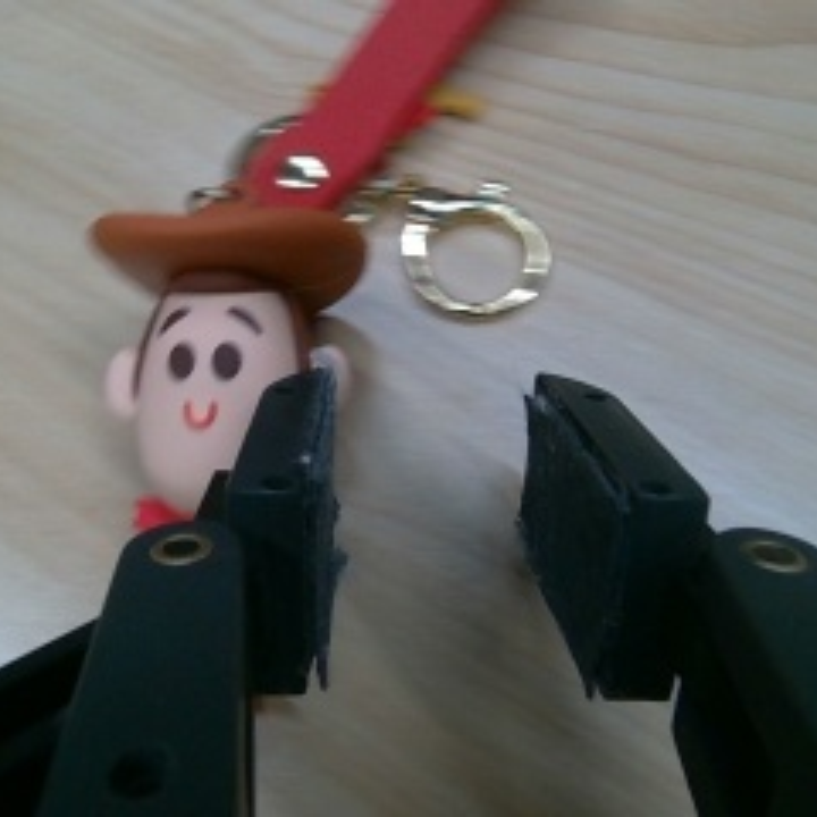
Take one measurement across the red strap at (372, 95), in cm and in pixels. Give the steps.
Physical span: about 1.6 cm
Endpoints: (342, 69), (408, 127)
Span in pixels = sqrt((408 - 342)^2 + (127 - 69)^2) = 88 px
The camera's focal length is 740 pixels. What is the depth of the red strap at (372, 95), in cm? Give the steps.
Distance from the camera = focal length * physical span / span in pixels = 740 * 1.6 / 88 = 13.5 cm
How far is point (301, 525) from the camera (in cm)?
6.9
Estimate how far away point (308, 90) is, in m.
0.151
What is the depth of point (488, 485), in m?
0.114
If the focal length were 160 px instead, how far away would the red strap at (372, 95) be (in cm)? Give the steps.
Distance from the camera = focal length * physical span / span in pixels = 160 * 1.6 / 88 = 2.9 cm
